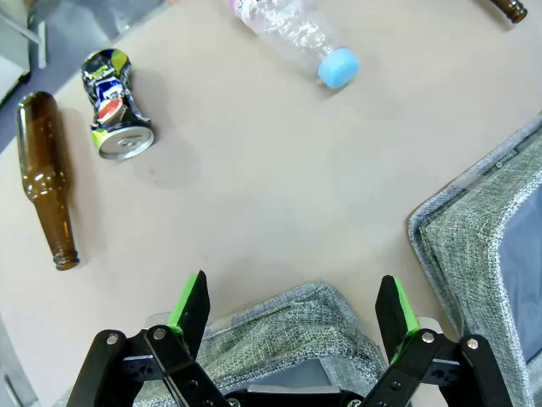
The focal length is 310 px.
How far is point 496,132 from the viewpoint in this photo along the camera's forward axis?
0.22 m

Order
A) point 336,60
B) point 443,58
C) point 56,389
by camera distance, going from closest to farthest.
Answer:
point 336,60 < point 443,58 < point 56,389

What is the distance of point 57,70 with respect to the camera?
4.845ft

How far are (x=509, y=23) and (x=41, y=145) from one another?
0.51 m

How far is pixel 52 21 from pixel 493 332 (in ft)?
8.62

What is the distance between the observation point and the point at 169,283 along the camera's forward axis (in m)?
0.26

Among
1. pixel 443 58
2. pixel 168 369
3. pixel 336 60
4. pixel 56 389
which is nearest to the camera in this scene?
pixel 168 369

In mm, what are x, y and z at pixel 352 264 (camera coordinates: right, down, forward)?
(63, 47, 233)

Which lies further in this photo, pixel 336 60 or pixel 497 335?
pixel 336 60

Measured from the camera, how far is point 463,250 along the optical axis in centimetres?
14.5

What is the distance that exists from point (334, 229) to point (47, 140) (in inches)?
11.31

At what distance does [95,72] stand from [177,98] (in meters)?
0.09

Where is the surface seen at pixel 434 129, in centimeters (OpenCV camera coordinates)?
(13.7, -6.2, 23.2)

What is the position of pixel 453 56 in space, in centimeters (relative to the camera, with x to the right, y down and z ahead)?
(17.0, -13.8, 23.3)

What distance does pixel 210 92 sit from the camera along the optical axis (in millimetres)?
266

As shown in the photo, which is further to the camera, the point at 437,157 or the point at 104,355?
the point at 437,157

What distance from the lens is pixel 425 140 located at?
0.763 ft

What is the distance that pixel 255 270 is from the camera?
0.24 meters

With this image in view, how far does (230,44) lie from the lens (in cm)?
26.9

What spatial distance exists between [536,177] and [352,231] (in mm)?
144

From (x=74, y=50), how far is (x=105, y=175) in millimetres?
1832

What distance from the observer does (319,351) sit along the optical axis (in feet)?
0.43
